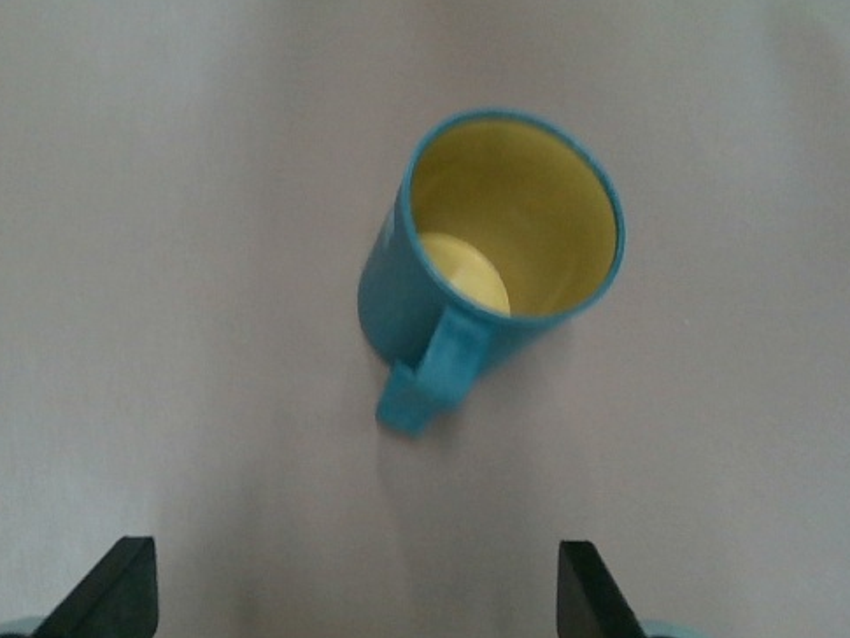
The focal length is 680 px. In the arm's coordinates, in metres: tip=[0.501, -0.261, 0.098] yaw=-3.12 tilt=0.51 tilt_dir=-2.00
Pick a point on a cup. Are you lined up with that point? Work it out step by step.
Cup: pixel (503, 232)
Spot straight below the gripper: (312, 557)
Offset right in the image ≈ 0.077 m
Offset up in the image ≈ 0.131 m
Image right, in the arm's axes = (cos(yaw), sin(yaw)) = (cos(-3.12), sin(-3.12)) = (-1.000, -0.022)
Image up, in the arm's axes = (-sin(yaw), cos(yaw)) = (0.022, -1.000)
Move = offset right · image right + offset up · image up = 0.077 · (-1.000, -0.022) + 0.131 · (0.022, -1.000) = (-0.074, -0.133) m
Target = tip + move = (0.501, -0.261) + (-0.074, -0.133) = (0.427, -0.394) m
Length of the move = √((-0.074)² + (-0.133)²) = 0.152 m
Lined up (within 0.02 m)? 0.152 ≥ 0.02, so no
